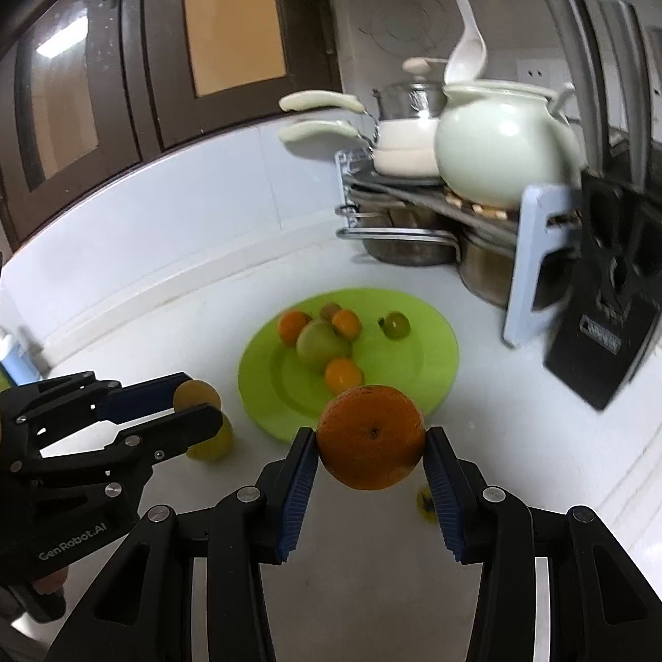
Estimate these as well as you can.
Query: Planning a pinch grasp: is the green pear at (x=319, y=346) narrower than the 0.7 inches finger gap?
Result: No
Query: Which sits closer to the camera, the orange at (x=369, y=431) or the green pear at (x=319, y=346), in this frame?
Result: orange
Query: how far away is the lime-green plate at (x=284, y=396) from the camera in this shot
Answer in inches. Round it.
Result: 11
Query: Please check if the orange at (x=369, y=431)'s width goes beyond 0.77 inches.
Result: Yes
